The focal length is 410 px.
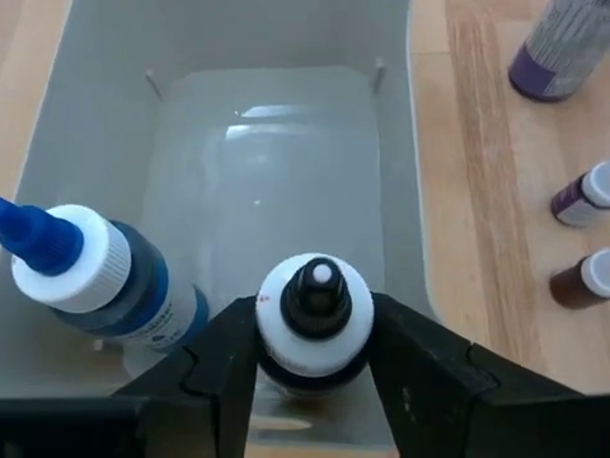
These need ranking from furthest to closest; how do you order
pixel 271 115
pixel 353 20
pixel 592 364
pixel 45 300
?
pixel 271 115 → pixel 353 20 → pixel 592 364 → pixel 45 300

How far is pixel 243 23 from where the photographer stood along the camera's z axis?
0.702 feet

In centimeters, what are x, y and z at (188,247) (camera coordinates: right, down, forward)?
(-5.9, 0.9, 20.4)

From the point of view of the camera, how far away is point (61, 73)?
0.506 ft

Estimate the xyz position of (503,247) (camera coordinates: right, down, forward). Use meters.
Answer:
(0.093, 0.009, 0.202)

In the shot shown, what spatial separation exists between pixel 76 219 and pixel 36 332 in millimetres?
59

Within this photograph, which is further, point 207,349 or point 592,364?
point 592,364

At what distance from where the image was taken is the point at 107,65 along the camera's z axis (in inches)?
7.30

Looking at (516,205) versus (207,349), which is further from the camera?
(516,205)

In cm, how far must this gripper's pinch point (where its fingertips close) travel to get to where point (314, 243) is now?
9.4

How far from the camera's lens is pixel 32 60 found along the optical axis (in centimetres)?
25.6

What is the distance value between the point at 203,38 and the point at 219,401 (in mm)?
210

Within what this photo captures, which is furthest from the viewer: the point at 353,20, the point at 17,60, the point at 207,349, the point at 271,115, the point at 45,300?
the point at 17,60

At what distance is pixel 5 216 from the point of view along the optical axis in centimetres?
8.6

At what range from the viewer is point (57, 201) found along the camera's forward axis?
0.15 metres

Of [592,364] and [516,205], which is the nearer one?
[592,364]

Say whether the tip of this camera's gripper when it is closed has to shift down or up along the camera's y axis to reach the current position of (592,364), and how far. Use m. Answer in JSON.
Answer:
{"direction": "down", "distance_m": 0.037}

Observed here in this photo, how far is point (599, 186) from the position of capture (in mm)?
177

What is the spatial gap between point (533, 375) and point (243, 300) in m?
0.06

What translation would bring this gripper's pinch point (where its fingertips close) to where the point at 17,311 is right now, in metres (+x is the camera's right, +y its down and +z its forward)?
(-0.097, 0.007, 0.019)

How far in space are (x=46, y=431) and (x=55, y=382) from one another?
134 mm

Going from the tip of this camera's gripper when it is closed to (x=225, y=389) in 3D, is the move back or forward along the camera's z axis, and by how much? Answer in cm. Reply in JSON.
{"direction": "back", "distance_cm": 4.6}

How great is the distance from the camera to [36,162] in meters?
0.14

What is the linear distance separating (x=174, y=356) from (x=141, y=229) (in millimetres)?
154

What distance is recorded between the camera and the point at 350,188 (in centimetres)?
21.3

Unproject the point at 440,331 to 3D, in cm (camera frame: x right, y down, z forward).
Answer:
(2.7, 2.0, 8.4)

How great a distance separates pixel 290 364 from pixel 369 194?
13.7cm
